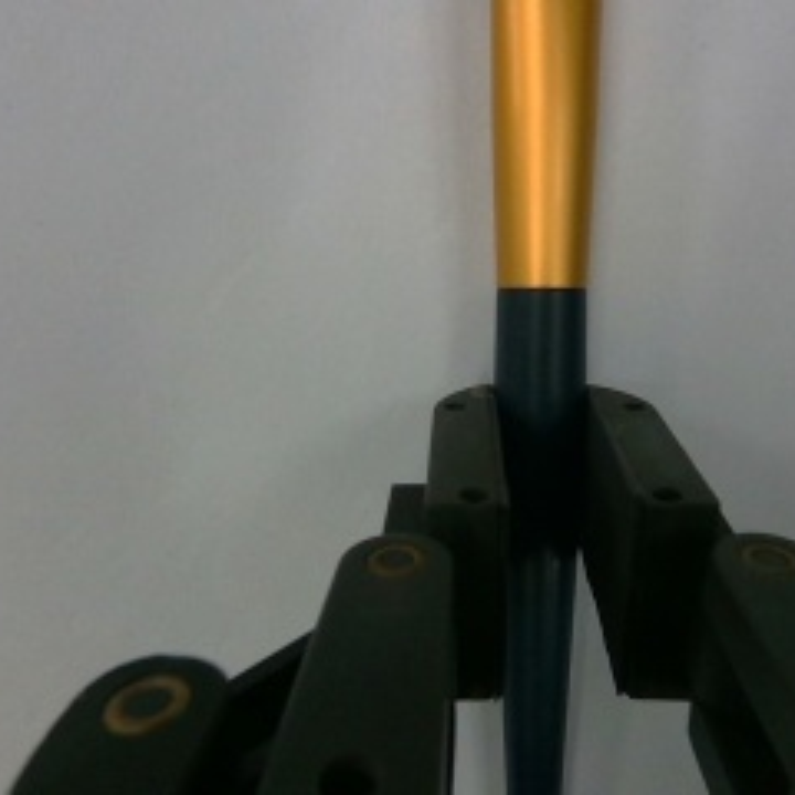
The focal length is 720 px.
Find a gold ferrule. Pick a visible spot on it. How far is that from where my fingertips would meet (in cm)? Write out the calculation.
Where the fingertips would meet: at (541, 445), depth ≈ 11.4 cm
Gold ferrule: at (525, 140), depth ≈ 9.1 cm
Ahead = object depth - fingertip depth = 9.1 - 11.4 = -2.3 cm
Right of the fingertips ≈ -0.4 cm
Down from the fingertips ≈ -4.0 cm
Distance = sqrt(ahead^2 + right^2 + down^2) = sqrt((-2.3)^2 + (-0.4)^2 + (-4.0)^2) = 4.6 cm
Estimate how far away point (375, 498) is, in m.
0.119
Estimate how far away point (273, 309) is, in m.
0.116
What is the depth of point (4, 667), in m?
0.123
